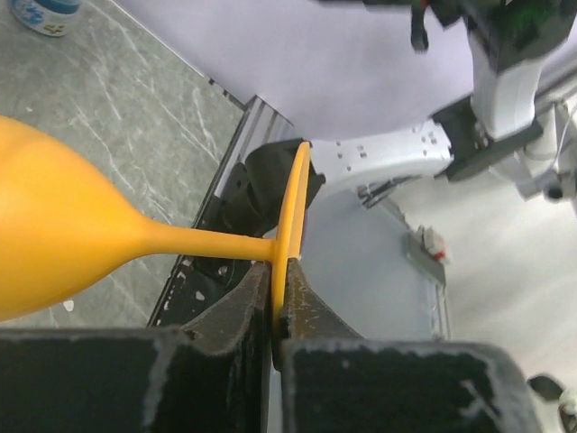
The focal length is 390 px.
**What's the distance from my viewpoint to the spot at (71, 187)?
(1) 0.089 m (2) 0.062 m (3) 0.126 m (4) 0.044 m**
3

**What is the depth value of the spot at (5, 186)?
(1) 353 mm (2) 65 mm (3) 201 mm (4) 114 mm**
4

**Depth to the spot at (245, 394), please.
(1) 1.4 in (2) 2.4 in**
2

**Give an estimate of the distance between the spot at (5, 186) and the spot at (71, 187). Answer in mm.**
17 mm

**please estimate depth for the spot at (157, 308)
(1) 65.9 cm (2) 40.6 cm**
2

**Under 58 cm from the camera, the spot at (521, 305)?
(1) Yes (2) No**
2

